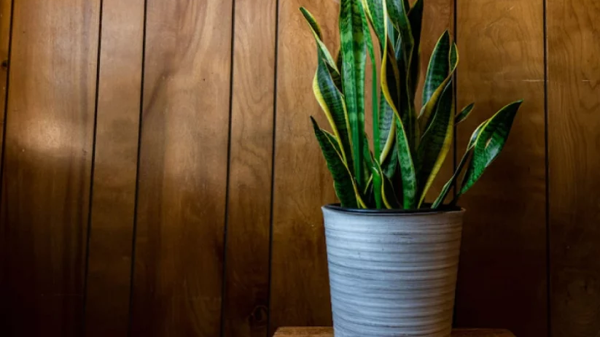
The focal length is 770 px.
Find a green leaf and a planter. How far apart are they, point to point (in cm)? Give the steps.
Green leaf: at (353, 71), depth ~ 142.9 cm
Planter: at (392, 270), depth ~ 131.3 cm
Gap in the image plane ~ 35.2 cm
Depth gap = 142.9 - 131.3 = 11.6 cm
Straight-line distance = sqrt(gap in the image plane**2 + depth gap**2) = sqrt(35.2**2 + 11.6**2) = 37.1 cm
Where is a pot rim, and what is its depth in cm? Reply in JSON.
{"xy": [392, 210], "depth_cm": 132.5}
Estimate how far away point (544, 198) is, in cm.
172.2
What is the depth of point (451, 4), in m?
1.756
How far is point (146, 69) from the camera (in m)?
1.744
